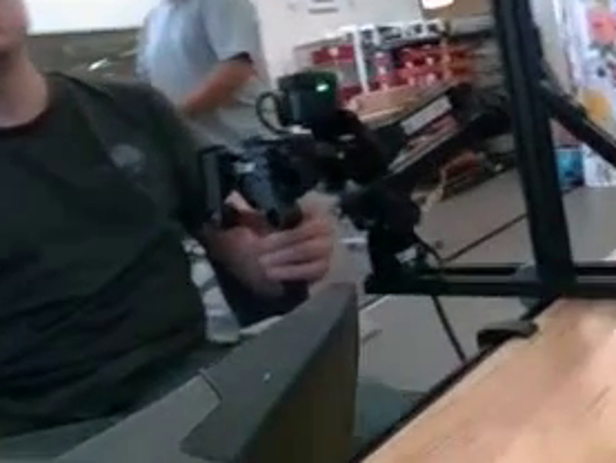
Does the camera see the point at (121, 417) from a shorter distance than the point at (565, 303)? no
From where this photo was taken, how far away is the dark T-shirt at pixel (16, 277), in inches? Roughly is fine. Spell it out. thirty-seven inches
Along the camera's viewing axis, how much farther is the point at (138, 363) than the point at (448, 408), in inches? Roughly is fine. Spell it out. sixteen inches
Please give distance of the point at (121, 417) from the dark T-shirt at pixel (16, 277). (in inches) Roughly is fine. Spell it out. eight inches
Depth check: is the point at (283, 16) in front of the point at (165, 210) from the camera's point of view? no
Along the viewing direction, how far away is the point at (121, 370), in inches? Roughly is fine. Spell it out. thirty-nine inches
